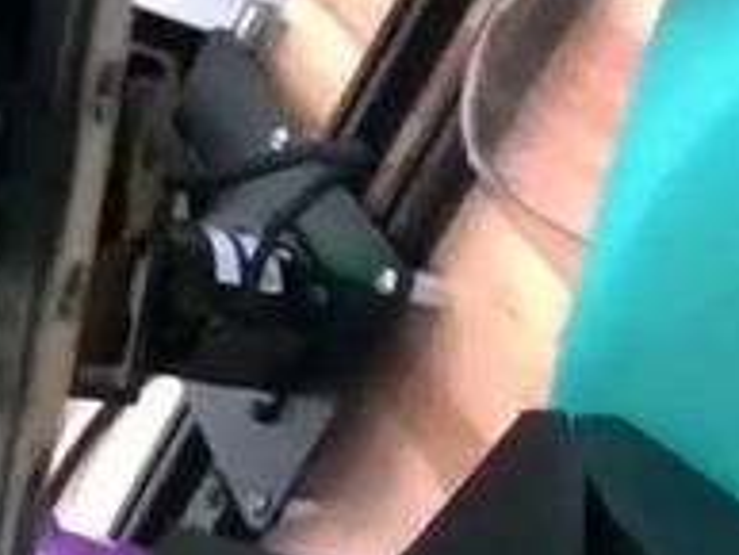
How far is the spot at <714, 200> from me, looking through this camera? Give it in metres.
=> The camera is 0.100 metres from the spot at <714, 200>.
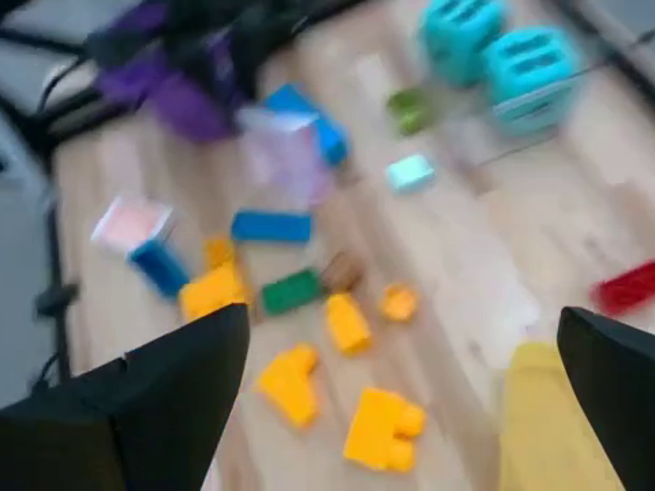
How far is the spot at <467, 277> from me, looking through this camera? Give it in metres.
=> The camera is 0.450 metres from the spot at <467, 277>.
